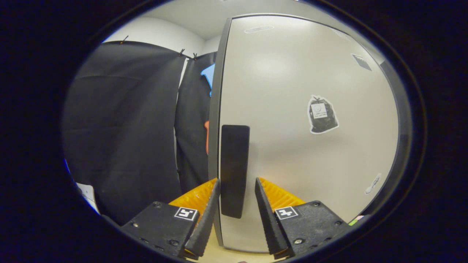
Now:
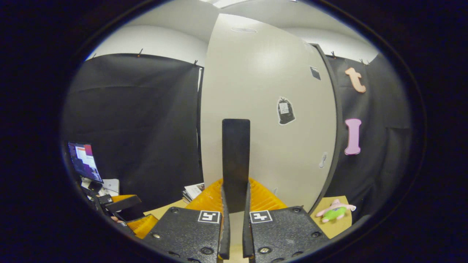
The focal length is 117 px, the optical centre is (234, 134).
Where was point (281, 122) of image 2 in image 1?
moved
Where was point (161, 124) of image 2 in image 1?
[133, 123]
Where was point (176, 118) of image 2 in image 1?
[149, 116]
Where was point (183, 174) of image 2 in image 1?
[159, 183]
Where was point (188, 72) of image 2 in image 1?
[172, 61]
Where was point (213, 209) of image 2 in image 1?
on the gripper
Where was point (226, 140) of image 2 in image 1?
moved
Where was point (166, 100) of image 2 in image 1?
[142, 94]
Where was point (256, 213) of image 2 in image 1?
on the gripper
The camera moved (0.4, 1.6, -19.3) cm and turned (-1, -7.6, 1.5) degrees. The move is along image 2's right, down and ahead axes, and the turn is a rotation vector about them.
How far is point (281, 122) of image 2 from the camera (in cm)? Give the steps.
In image 1: it moved, so can't triangulate
Depth: about 16.0 cm
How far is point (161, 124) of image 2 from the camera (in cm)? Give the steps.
In image 1: (133, 123)
Lens distortion: too large to triangulate
Depth: about 91.1 cm
